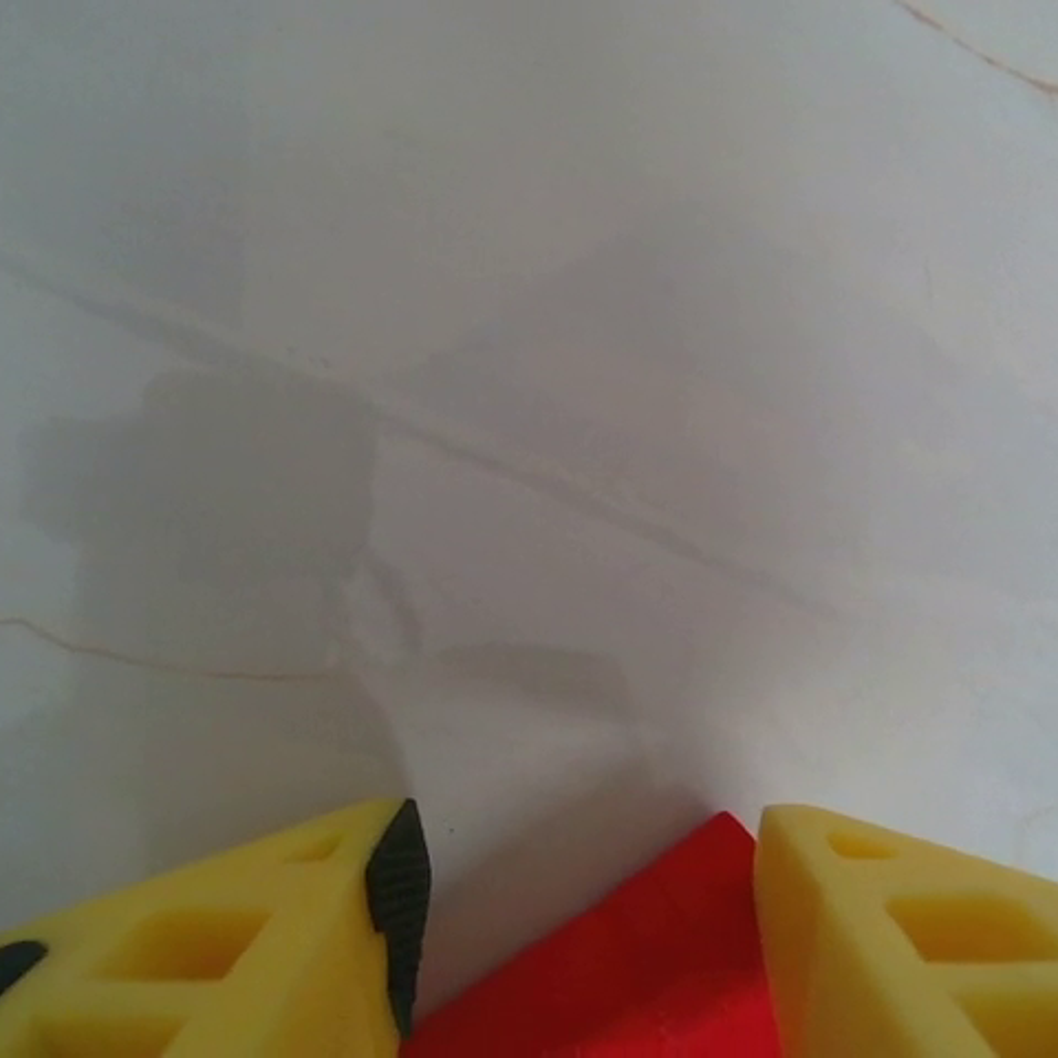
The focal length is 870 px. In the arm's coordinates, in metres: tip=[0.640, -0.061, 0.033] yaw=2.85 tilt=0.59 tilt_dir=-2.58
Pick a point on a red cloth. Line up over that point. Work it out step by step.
Red cloth: pixel (653, 970)
Spot straight below the gripper: (561, 830)
Offset right in the image ≈ 0.006 m
Offset up in the image ≈ -0.013 m
Image right, in the arm's axes = (cos(yaw), sin(yaw)) = (cos(2.85), sin(2.85)) = (-0.958, 0.287)
Image up, in the arm's axes = (-sin(yaw), cos(yaw)) = (-0.287, -0.958)
Move = offset right × image right + offset up × image up = 0.006 × (-0.958, 0.287) + (-0.013) × (-0.287, -0.958) = (-0.002, 0.014) m
Target = tip + move = (0.640, -0.061) + (-0.002, 0.014) = (0.638, -0.047) m
Distance to move = √((-0.002)² + 0.014²) = 0.014 m
Lined up before the move (within 0.02 m)? 0.014 < 0.02, so yes
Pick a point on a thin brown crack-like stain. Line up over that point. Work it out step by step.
Thin brown crack-like stain: pixel (1050, 89)
Spot straight below the gripper: (561, 830)
Offset right in the image ≈ 0.074 m
Offset up in the image ≈ 0.095 m
Image right, in the arm's axes = (cos(yaw), sin(yaw)) = (cos(2.85), sin(2.85)) = (-0.958, 0.287)
Image up, in the arm's axes = (-sin(yaw), cos(yaw)) = (-0.287, -0.958)
Move = offset right × image right + offset up × image up = 0.074 × (-0.958, 0.287) + 0.095 × (-0.287, -0.958) = (-0.098, -0.070) m
Target = tip + move = (0.640, -0.061) + (-0.098, -0.070) = (0.542, -0.131) m
Distance to move = √((-0.098)² + (-0.070)²) = 0.120 m
Lined up before the move (within 0.02 m)? 0.120 ≥ 0.02, so no
